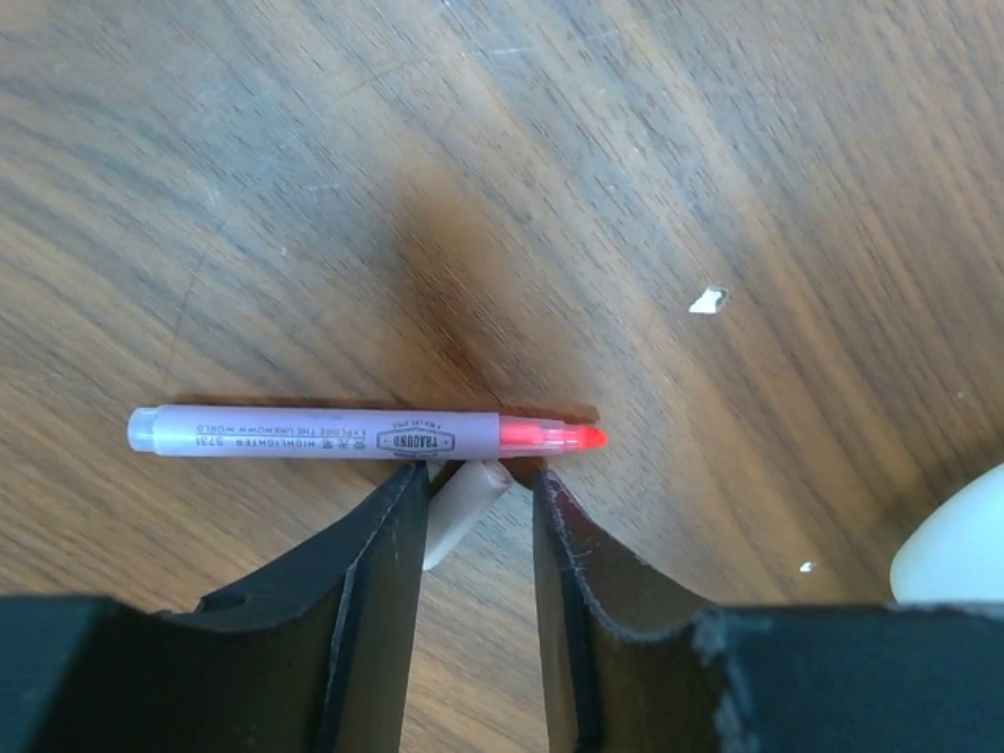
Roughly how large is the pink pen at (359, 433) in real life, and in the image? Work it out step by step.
Real size ≈ 10.5 cm
Endpoints: (129, 429), (606, 438)
Size in pixels = √((606 - 129)² + (438 - 429)²) = 477 px
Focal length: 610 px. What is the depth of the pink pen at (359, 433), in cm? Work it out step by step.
Distance from the camera = focal length · real size / size in pixels = 610 · 10.5 / 477 = 13.4 cm
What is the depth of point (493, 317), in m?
0.136
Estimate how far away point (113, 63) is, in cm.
11.1
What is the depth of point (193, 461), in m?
0.145
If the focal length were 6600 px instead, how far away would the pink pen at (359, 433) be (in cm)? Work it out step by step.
Distance from the camera = focal length · real size / size in pixels = 6600 · 10.5 / 477 = 145.3 cm
